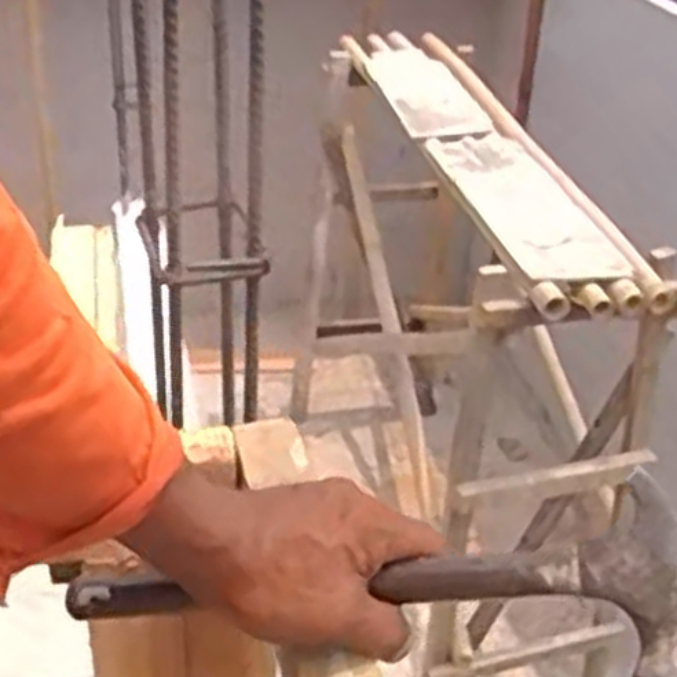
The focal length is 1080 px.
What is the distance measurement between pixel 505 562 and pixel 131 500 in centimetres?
16.2

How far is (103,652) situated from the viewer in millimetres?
653

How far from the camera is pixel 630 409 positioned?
7.720ft

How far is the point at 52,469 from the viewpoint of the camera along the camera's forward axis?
16.03 inches

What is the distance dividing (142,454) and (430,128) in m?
2.367

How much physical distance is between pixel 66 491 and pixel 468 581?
0.571 feet

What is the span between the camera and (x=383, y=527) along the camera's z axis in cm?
46.9

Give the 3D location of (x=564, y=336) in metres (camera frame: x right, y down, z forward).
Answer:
(0.597, -0.005, 2.821)

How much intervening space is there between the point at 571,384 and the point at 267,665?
90.14 inches

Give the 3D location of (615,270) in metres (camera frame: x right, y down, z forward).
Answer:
(0.545, -0.134, 2.101)

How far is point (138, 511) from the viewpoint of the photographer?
0.425 m

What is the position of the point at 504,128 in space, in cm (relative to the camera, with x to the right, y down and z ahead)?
(41.6, -52.5, 269.4)

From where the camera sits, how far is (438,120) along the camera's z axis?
2.732 meters

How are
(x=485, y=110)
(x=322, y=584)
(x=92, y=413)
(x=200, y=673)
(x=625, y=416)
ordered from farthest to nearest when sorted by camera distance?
(x=485, y=110)
(x=625, y=416)
(x=200, y=673)
(x=322, y=584)
(x=92, y=413)

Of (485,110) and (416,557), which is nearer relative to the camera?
(416,557)

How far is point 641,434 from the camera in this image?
7.670 feet

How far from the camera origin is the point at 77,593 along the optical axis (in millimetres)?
511

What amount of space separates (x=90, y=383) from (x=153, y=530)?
84 millimetres

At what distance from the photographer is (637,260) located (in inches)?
83.76

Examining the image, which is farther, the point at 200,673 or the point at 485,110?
the point at 485,110

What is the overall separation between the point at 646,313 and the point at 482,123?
0.808 meters

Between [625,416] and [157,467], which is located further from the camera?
[625,416]

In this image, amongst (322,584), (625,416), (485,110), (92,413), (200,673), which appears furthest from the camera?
(485,110)
